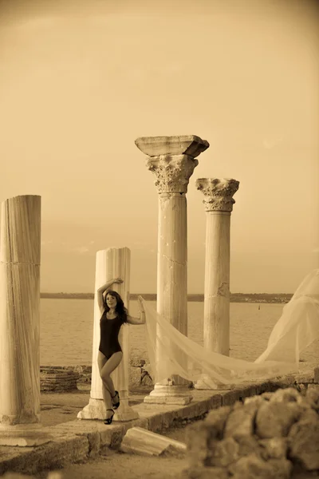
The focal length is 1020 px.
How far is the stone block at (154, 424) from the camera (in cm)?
1480.5
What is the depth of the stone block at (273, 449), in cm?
1075.8
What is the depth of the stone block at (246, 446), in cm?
1089.1
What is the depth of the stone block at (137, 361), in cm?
2379.7
